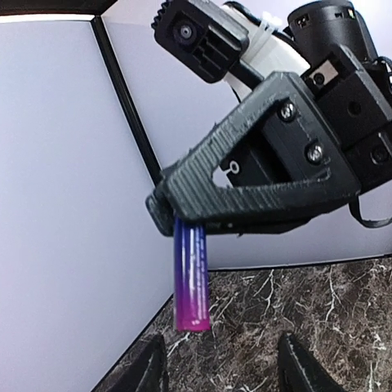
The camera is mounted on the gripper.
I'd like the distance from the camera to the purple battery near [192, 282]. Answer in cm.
7.7 centimeters
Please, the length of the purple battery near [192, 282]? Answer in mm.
30 millimeters
